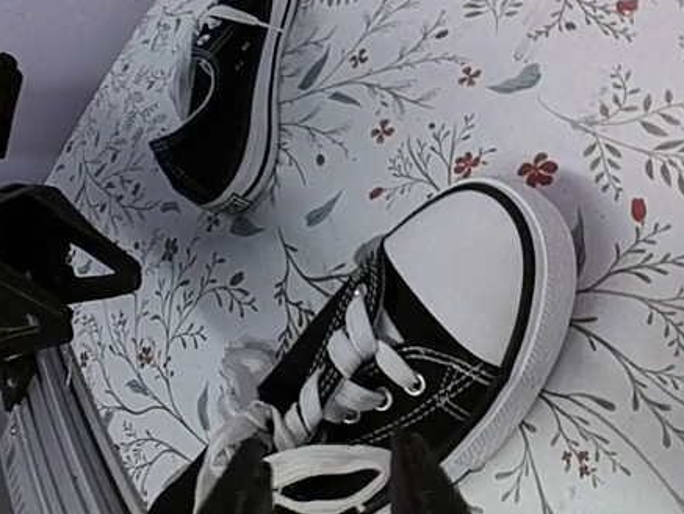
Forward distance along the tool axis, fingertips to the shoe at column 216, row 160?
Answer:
22.0 centimetres
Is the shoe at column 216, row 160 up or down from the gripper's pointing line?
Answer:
down
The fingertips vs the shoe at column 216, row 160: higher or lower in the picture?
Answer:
lower
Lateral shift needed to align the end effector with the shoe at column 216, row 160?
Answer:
left 6.3 centimetres
